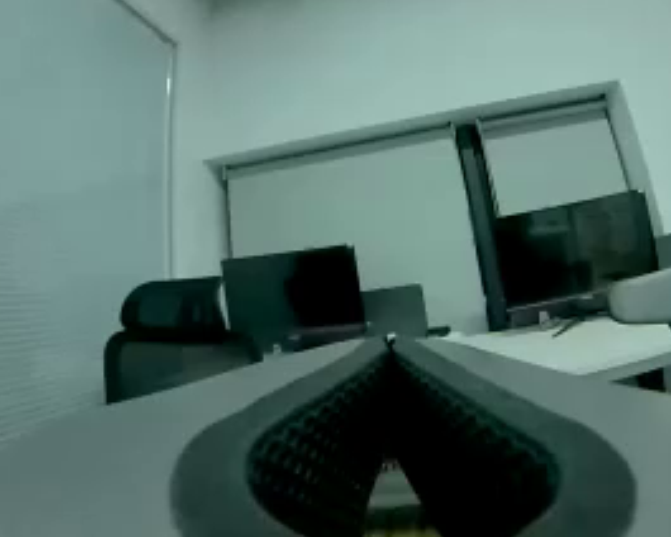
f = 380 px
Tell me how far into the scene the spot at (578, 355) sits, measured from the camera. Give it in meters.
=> 1.111
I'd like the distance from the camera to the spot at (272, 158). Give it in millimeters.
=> 2155
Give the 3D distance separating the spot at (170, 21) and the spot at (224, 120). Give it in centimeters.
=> 65.5
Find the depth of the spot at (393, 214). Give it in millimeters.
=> 1980
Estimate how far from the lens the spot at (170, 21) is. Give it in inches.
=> 70.6
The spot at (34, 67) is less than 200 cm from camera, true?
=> yes
